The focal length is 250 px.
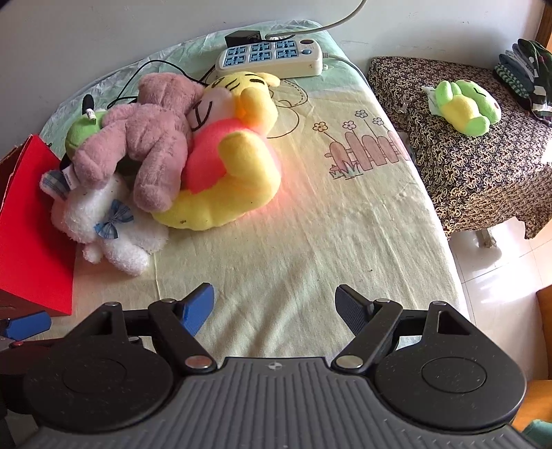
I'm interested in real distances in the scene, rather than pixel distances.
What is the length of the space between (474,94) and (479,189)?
23.5 cm

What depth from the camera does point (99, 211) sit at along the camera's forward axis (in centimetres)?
20.0

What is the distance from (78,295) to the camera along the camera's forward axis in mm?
236

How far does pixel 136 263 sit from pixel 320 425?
0.239 meters

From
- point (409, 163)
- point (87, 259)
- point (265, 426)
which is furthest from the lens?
point (409, 163)

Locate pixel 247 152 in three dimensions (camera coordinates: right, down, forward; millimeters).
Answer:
(-20, -51, 177)

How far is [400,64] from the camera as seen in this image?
1.849 feet

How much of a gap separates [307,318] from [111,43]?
2.340 feet

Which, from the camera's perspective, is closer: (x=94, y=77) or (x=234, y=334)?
(x=234, y=334)

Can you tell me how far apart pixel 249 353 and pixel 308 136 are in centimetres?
24.1

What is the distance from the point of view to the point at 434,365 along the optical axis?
0.048 m

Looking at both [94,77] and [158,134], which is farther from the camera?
[94,77]

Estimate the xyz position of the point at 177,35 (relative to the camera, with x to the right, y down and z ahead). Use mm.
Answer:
(-235, -453, 461)

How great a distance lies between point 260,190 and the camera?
206 mm

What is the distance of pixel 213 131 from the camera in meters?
0.220

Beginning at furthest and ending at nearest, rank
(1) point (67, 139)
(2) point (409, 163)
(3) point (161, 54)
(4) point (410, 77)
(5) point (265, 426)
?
(4) point (410, 77)
(3) point (161, 54)
(2) point (409, 163)
(1) point (67, 139)
(5) point (265, 426)

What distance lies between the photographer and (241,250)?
24.0 centimetres

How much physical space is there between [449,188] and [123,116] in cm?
52.5

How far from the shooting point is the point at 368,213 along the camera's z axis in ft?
0.790

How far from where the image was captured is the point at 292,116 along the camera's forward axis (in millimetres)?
314

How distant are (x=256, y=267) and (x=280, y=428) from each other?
0.194m

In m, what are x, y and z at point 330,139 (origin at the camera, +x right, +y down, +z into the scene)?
(0.065, -0.100, 0.289)

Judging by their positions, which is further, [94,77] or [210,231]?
[94,77]
